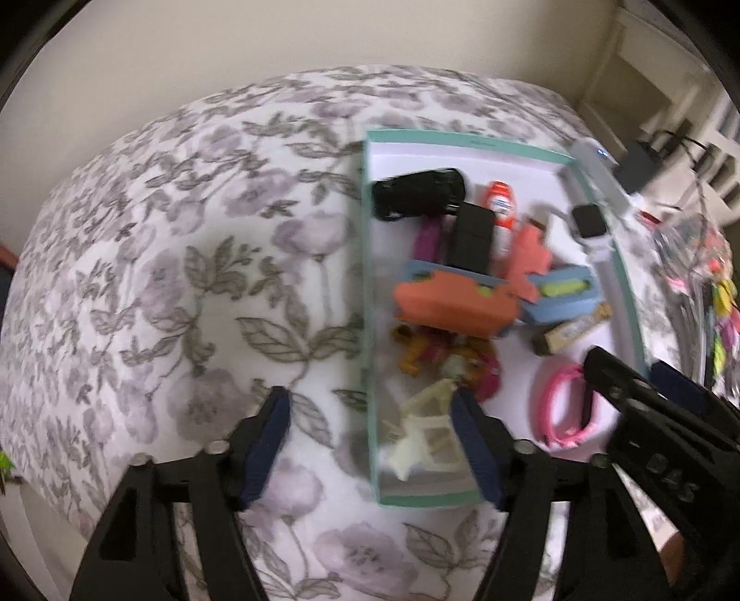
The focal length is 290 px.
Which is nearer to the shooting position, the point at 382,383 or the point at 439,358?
the point at 439,358

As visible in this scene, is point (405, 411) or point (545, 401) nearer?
point (405, 411)

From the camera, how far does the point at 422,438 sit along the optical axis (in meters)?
0.141

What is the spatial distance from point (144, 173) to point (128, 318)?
0.229 m

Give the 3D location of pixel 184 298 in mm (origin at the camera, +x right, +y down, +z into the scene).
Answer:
(-159, -17, 208)

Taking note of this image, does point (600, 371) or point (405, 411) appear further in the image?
point (405, 411)

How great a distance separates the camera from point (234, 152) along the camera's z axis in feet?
0.854

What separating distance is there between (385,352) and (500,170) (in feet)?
0.714

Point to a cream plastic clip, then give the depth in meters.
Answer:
(422, 439), 0.141 meters

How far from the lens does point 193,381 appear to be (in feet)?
0.614

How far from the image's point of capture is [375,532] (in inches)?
6.01

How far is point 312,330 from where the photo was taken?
19.8cm

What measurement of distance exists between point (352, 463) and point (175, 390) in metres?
0.149

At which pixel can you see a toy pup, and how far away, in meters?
(443, 358), 0.160 meters

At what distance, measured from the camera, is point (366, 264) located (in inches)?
7.21

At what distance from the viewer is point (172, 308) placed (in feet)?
0.676

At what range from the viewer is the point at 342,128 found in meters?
0.263

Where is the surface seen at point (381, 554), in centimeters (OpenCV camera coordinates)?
(0.9, 16.3, 14.7)

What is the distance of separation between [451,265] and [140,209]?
0.352 meters
